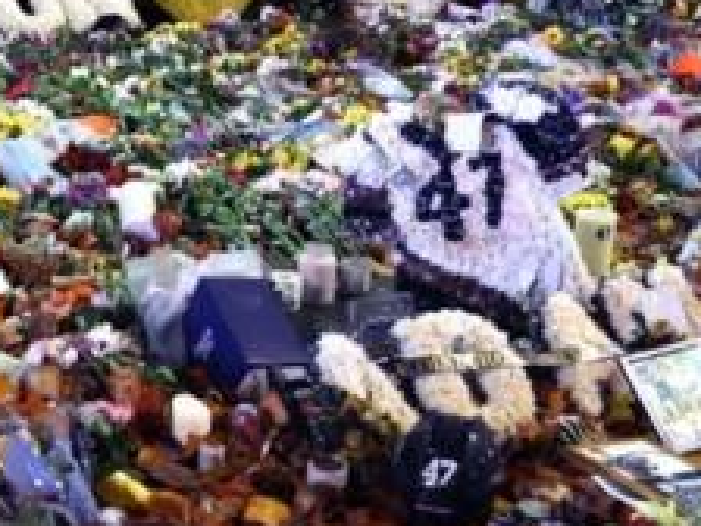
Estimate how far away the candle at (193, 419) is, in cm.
342.6
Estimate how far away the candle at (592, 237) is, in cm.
426.2
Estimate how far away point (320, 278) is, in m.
4.17
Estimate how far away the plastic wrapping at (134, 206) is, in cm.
476.2
